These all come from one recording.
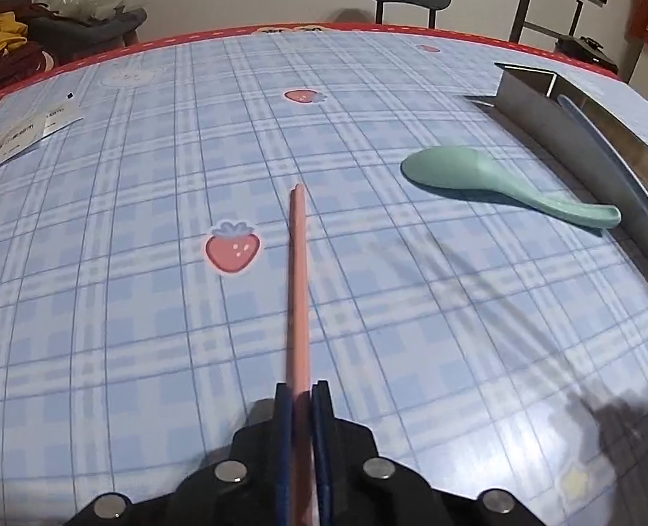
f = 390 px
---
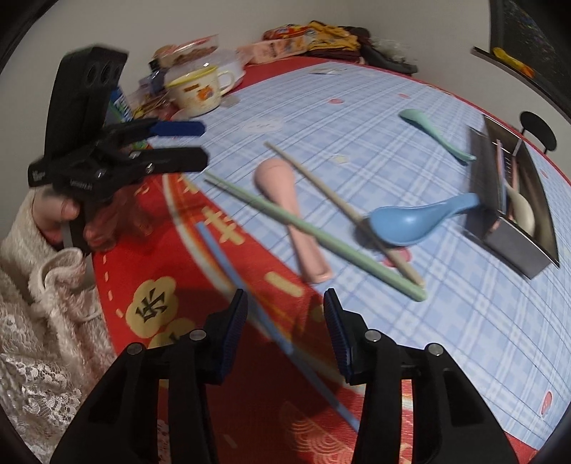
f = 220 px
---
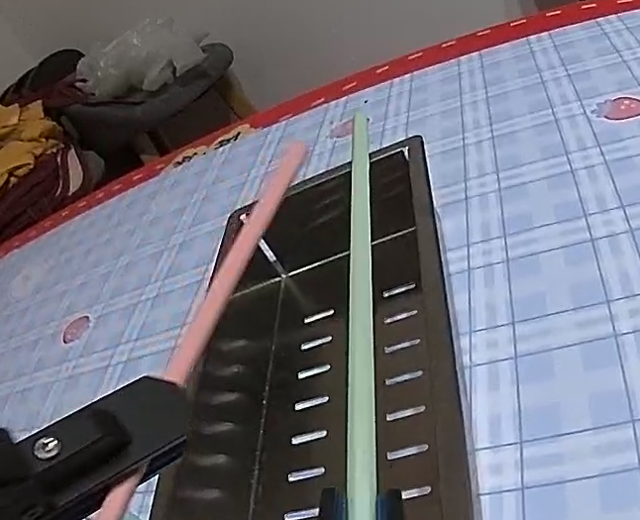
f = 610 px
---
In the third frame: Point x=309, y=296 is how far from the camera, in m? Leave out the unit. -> 0.280
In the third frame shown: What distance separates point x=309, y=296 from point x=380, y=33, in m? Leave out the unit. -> 0.999
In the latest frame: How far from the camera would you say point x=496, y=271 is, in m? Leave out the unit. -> 0.233
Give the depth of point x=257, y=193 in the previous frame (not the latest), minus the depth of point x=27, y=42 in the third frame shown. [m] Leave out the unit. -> -1.043
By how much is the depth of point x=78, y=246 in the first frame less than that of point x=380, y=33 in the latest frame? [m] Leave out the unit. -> 0.988
